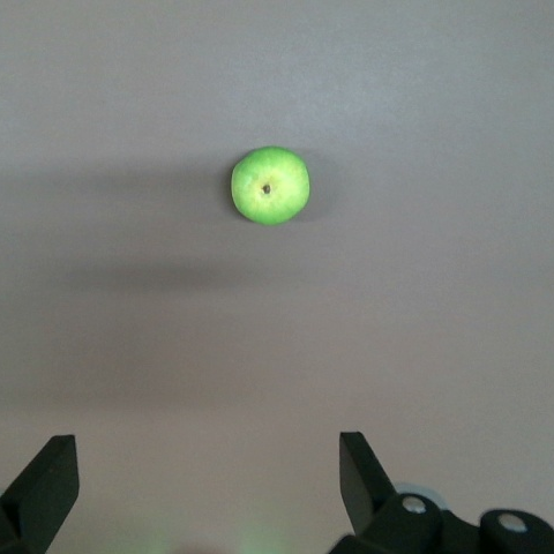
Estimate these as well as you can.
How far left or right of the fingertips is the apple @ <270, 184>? 4.4 centimeters to the right.
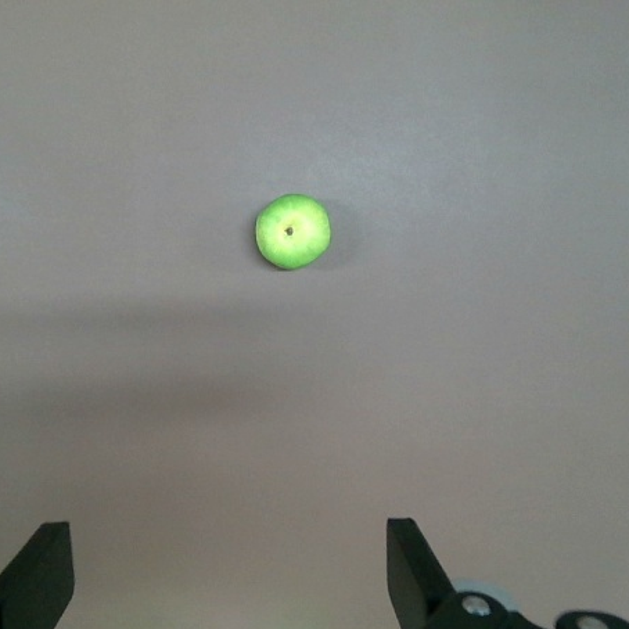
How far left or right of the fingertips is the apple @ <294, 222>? 4.4 centimeters to the right.
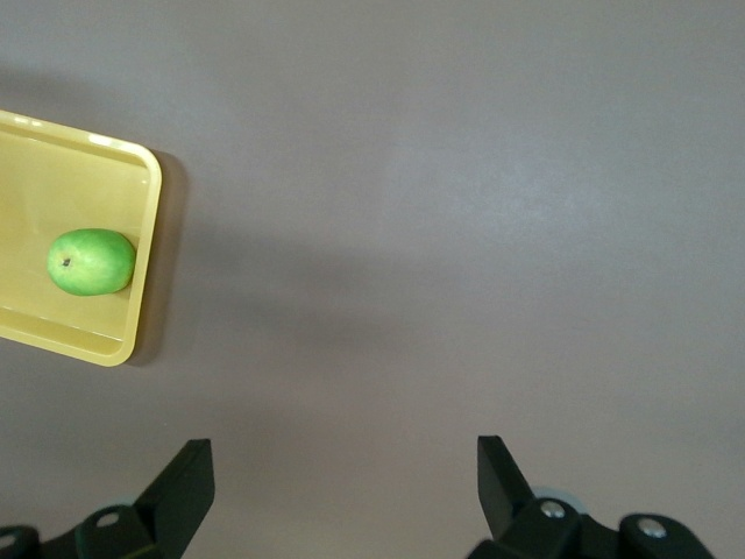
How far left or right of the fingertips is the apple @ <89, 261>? 29.2 centimeters to the left.
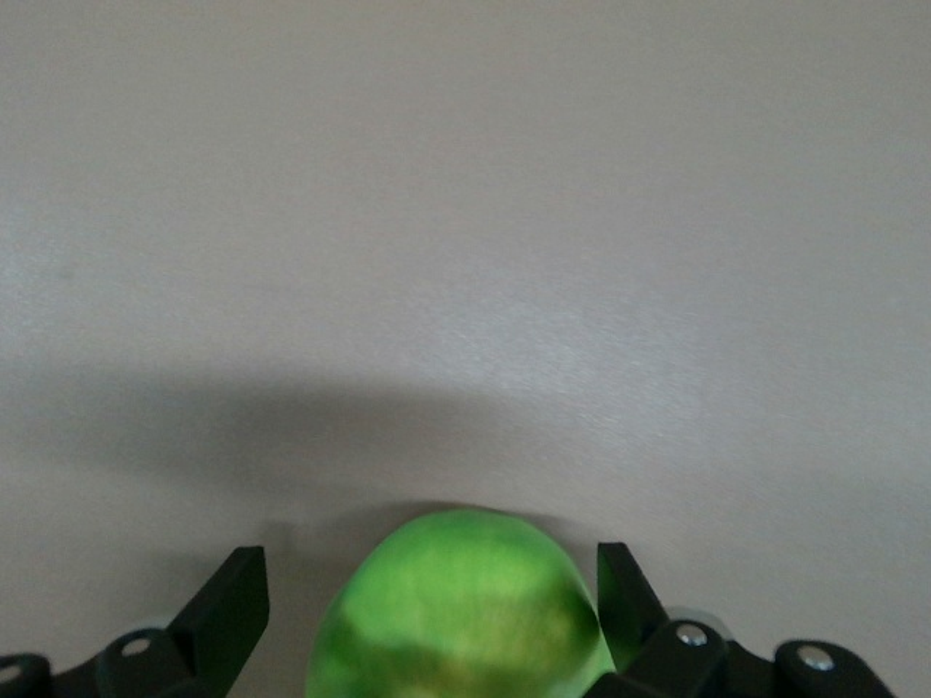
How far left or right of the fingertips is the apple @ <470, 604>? 1.1 centimeters to the right.
